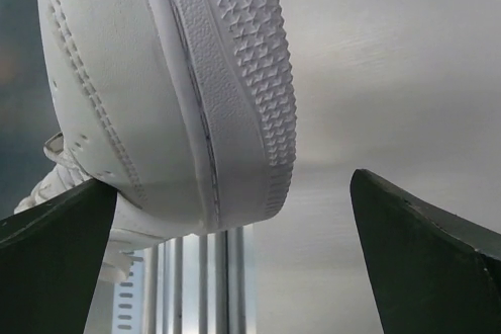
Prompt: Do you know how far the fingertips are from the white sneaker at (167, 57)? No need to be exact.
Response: 0.08 m

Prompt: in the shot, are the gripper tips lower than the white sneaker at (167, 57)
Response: yes

